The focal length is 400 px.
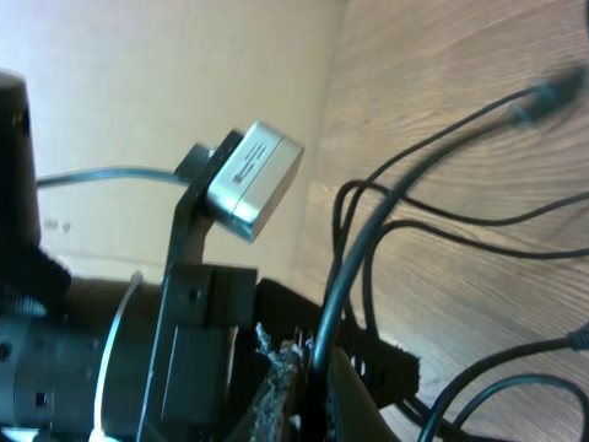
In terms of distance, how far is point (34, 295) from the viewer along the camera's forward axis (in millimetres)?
141

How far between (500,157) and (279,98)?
54.4 cm

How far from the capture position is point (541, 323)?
30.4cm

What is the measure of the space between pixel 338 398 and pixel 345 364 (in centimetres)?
1.4

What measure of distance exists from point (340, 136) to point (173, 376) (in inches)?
26.47

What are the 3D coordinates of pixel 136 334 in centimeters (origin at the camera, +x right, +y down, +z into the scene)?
(-5.4, 3.9, 14.0)

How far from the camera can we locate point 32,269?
0.141 m

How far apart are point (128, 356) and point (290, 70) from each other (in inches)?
30.43

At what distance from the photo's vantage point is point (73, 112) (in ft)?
2.360

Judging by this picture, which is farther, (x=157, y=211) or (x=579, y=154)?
(x=157, y=211)

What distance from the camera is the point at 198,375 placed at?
118 mm

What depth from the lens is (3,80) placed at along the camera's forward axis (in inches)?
5.09

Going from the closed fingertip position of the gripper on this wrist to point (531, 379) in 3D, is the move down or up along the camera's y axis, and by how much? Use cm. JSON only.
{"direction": "down", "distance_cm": 9.2}

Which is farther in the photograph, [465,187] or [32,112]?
[32,112]

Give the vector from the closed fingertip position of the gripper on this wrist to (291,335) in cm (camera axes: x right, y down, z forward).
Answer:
(-0.7, 0.9, 5.7)

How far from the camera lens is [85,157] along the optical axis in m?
0.734

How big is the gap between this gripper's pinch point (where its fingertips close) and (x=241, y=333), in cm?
5.5

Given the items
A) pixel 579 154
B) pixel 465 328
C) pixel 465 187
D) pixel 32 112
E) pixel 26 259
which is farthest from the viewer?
pixel 32 112

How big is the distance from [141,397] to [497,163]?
360 mm

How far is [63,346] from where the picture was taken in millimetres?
137

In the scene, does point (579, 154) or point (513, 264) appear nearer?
point (579, 154)

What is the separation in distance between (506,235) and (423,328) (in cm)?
14.8

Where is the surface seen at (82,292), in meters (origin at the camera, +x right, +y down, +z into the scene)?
(-0.078, 0.026, 0.152)

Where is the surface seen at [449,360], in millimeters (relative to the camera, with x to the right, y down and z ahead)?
(159, 142, 396)

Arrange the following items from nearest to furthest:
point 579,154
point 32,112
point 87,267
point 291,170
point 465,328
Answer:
point 291,170 → point 579,154 → point 465,328 → point 32,112 → point 87,267

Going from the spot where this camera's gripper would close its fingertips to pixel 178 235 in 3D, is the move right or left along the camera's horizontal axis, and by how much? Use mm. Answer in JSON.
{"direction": "left", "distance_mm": 49}

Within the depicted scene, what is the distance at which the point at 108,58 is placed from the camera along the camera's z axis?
72.6 centimetres
